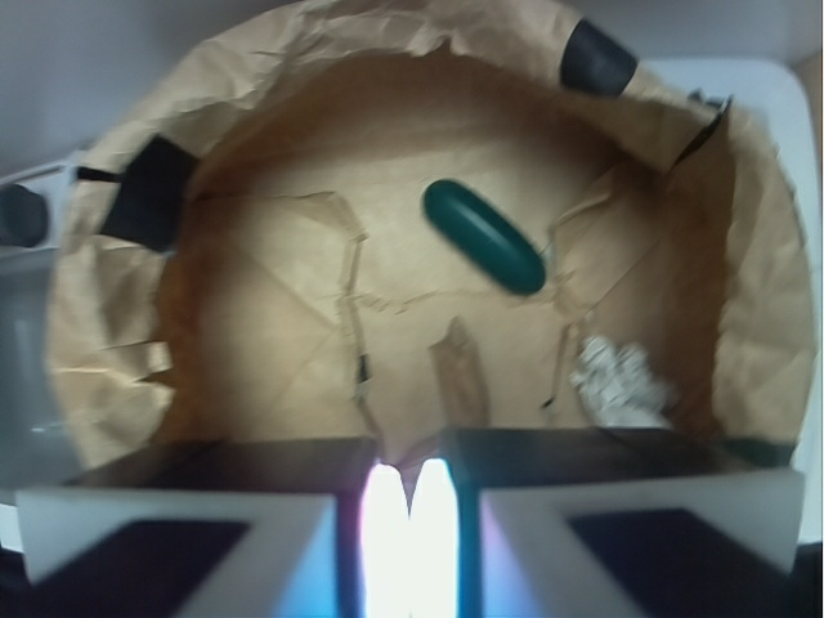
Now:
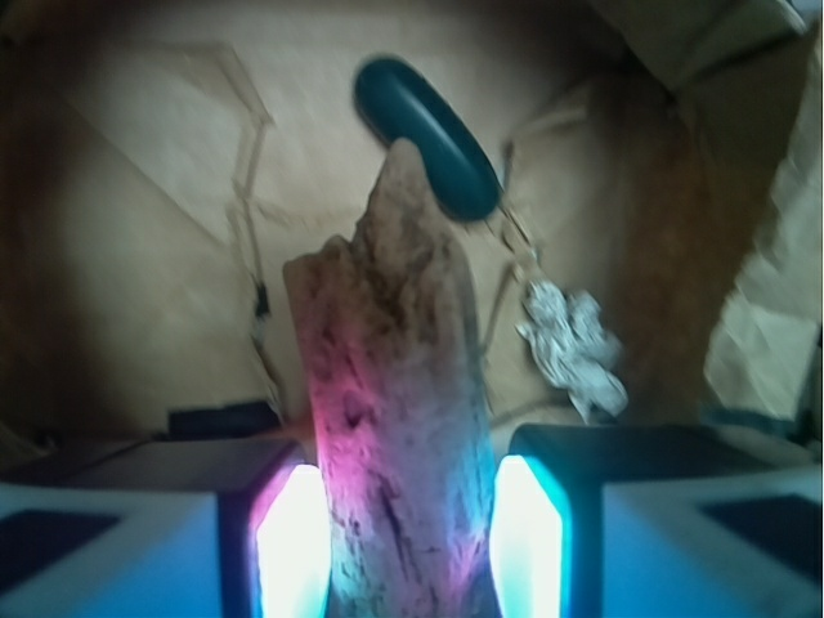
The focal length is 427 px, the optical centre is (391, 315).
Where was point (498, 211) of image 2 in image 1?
[550, 284]
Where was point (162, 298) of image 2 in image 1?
[294, 369]
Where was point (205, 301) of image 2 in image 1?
[324, 371]
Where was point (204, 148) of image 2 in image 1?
[320, 261]
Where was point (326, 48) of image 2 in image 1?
[400, 180]
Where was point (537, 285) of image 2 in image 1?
[590, 340]
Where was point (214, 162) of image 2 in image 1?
[327, 270]
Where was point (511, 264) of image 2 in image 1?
[568, 325]
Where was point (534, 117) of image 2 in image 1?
[573, 204]
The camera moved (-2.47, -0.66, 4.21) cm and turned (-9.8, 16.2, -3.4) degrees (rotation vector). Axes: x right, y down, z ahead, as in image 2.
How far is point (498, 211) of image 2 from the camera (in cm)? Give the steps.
Match in image 1: (550, 284)
Lens distortion: small
With the camera's turn undone = (550, 284) rotated by (9.8, -16.2, 3.4) degrees = (428, 219)
Shift in x = 428 - 498 = -70 px
Pixels from centre = 428 - 391 = 37 px
Depth = (focal length * move right - pixels from centre * move ahead) / shift = (427 * (-2.47) - 37 * 4.21) / (-70) = (-1054.69 - 155.77) / (-70) = -1210.46 / (-70) = 17.3 cm
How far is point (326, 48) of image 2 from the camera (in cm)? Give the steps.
Match in image 1: (400, 180)
Lens distortion: too large to triangulate
Depth: about 15.2 cm
